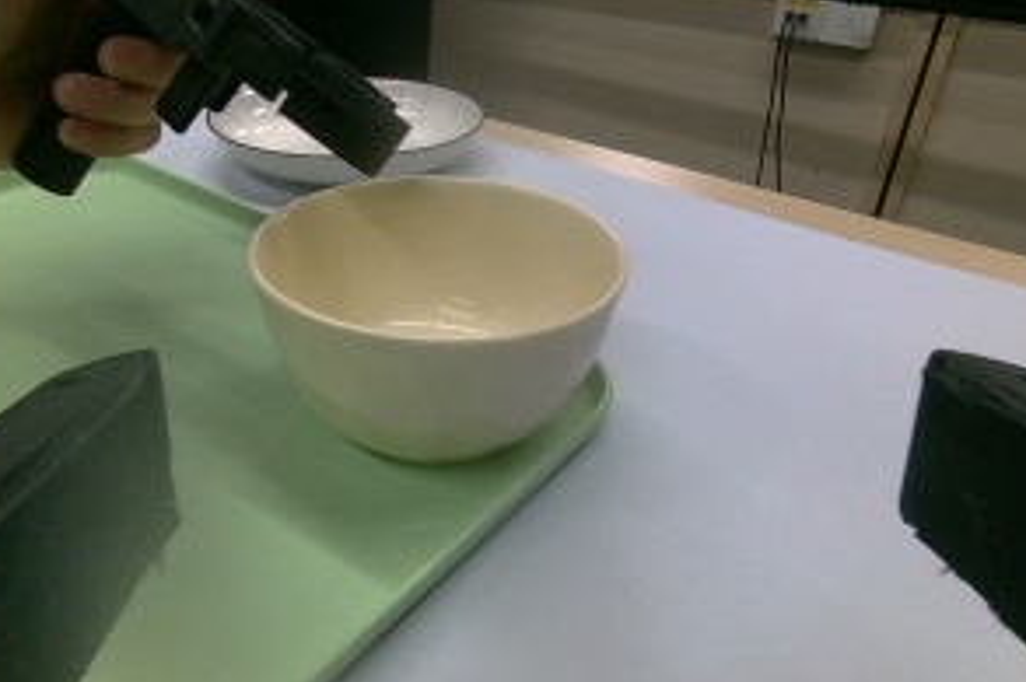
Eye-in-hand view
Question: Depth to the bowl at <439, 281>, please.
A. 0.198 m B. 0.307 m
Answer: B

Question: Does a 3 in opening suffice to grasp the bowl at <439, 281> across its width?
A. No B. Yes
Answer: A

